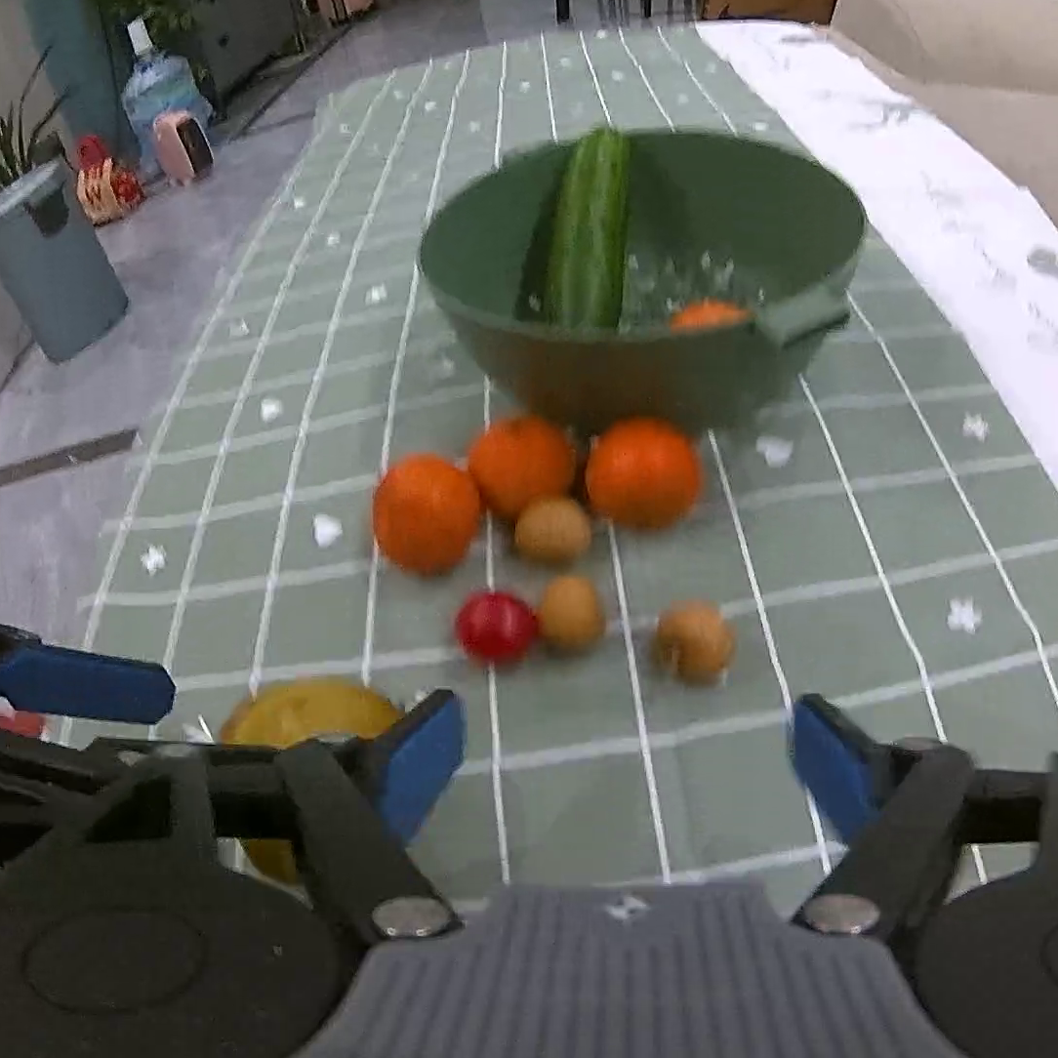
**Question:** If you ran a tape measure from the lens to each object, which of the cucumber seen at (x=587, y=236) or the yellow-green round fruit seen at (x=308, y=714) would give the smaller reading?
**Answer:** the yellow-green round fruit

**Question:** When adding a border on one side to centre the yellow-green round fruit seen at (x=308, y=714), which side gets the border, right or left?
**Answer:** left

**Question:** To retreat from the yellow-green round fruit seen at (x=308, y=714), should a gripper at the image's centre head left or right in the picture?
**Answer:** right

